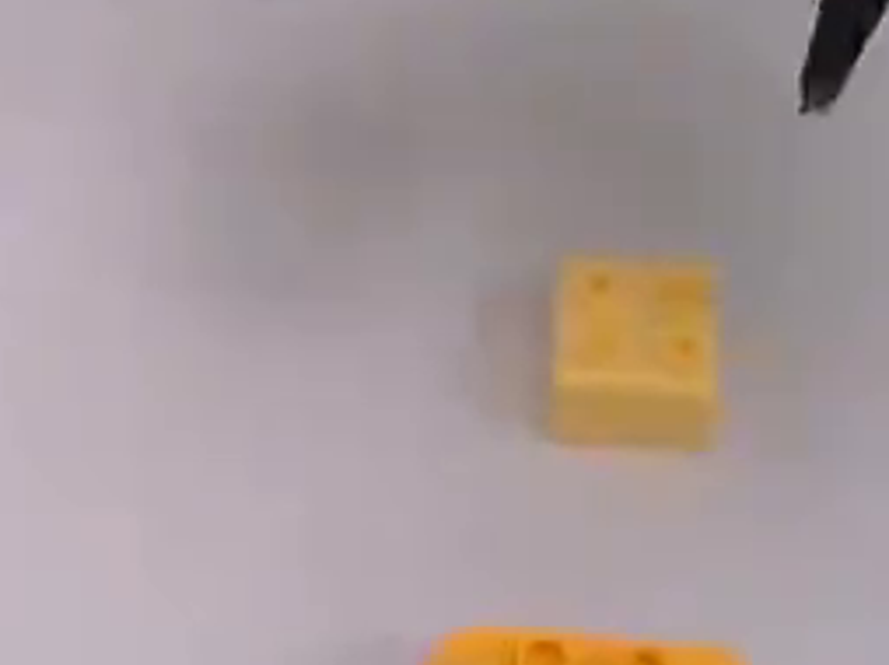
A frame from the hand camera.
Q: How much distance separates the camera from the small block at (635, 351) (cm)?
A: 27.4 cm
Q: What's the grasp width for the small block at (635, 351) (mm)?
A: 33 mm
